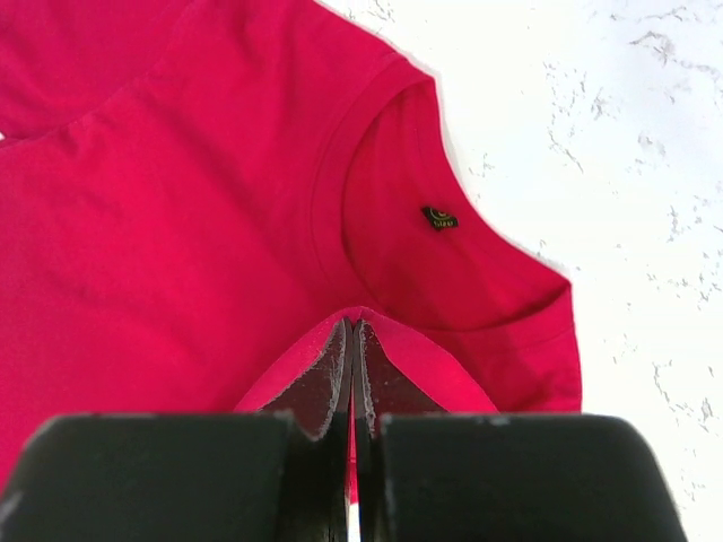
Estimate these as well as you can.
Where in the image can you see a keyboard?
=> No keyboard in view.
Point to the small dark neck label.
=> x=440, y=217
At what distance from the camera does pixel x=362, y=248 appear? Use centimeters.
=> 26.7
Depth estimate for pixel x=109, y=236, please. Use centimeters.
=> 30.1
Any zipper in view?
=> No.
